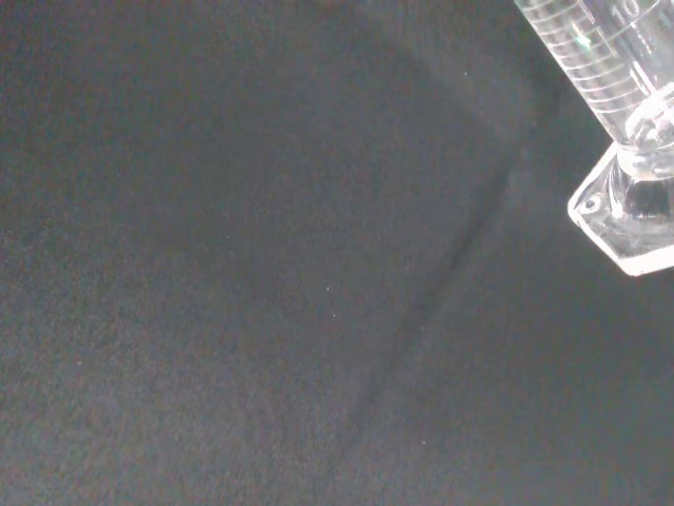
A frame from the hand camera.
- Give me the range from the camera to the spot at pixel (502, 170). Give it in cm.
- 31.9 centimeters, roughly.
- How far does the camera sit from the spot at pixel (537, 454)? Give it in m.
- Somewhere near 0.357 meters.
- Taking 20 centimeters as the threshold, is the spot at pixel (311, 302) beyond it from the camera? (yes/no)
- Yes
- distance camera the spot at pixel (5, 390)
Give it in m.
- Approximately 0.243 meters.
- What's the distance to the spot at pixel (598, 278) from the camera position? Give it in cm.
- Roughly 35.5 centimeters.
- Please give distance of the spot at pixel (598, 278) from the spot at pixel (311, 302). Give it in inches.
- roughly 6.6 inches
